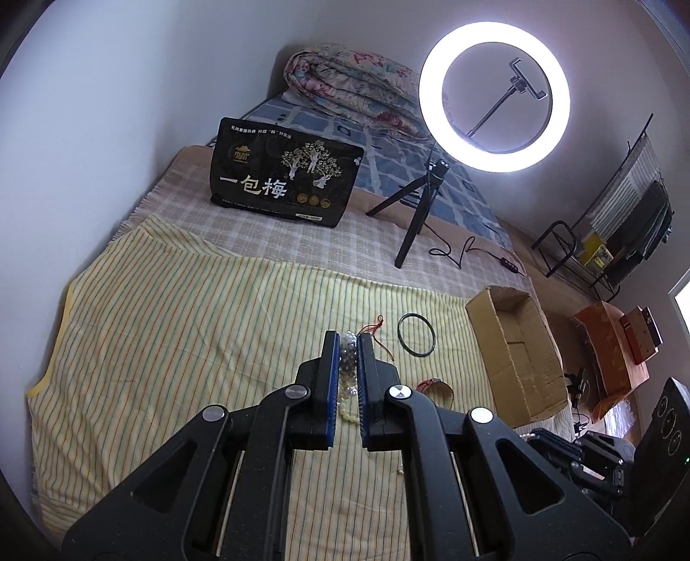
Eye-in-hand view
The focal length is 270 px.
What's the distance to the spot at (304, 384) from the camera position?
3.3 inches
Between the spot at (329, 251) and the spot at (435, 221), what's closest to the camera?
the spot at (329, 251)
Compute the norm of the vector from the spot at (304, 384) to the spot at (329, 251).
13.9 inches
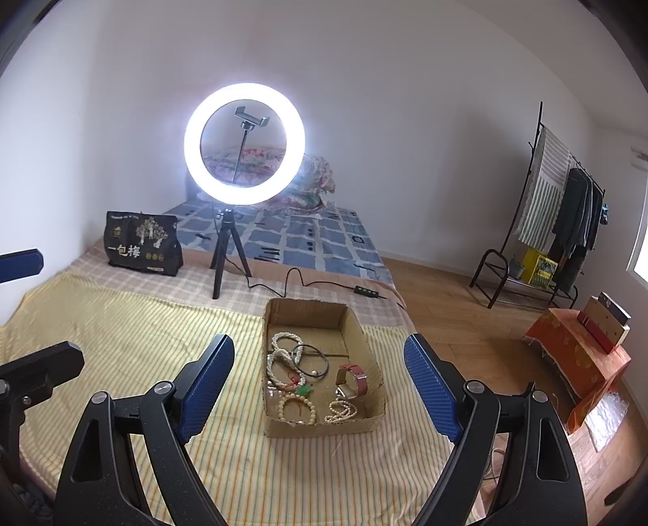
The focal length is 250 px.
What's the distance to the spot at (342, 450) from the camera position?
11.1 inches
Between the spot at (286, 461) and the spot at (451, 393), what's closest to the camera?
the spot at (451, 393)
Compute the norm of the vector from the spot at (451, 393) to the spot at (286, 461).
11.5 inches
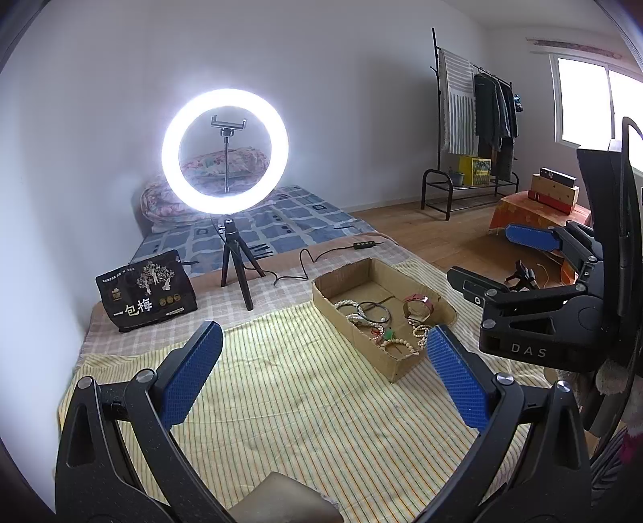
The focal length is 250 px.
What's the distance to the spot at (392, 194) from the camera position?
85.5 inches
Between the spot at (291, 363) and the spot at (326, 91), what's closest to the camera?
the spot at (291, 363)
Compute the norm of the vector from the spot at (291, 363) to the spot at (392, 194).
80.5 inches
